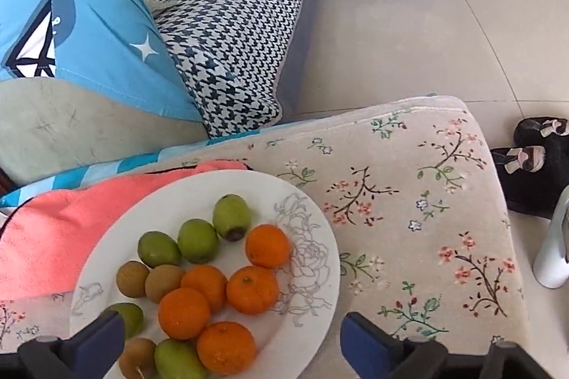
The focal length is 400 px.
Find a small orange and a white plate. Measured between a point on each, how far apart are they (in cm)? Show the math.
Small orange: pixel (184, 309), depth: about 23.5 cm
White plate: pixel (290, 333), depth: about 23.5 cm
Gap in the image plane: about 6.5 cm
Depth gap = 23.5 - 23.5 = 0.0 cm
Total distance = sqrt(gap in the image plane^2 + depth gap^2) = sqrt(6.5^2 + 0.0^2) = 6.5 cm
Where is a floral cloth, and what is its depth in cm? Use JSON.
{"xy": [401, 178], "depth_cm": 28.8}
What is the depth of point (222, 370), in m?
0.224
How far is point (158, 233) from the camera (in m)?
0.301
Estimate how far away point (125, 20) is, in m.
0.336
